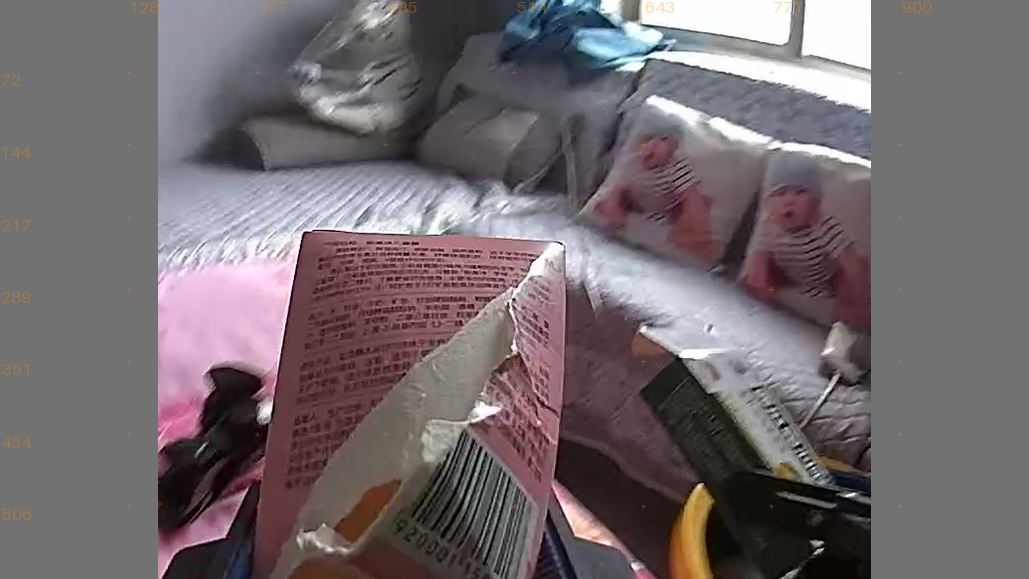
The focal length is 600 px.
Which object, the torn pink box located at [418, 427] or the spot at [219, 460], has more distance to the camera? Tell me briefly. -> The spot at [219, 460], I'd say.
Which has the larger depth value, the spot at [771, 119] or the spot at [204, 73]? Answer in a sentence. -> The more distant is the spot at [204, 73].
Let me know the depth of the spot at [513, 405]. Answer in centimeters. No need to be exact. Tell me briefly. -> Estimated at 10 cm.
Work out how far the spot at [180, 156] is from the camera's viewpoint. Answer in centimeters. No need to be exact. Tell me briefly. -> Close to 174 cm.
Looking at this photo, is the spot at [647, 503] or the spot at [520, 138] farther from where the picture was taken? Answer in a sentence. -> The farther one is the spot at [520, 138].
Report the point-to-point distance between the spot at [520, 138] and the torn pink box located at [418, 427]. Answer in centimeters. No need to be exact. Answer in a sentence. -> I get 169 cm.
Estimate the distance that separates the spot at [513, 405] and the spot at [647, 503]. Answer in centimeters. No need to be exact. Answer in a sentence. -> I'd say 97 cm.
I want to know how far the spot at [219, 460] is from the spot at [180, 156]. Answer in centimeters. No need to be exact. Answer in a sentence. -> That's roughly 177 cm.
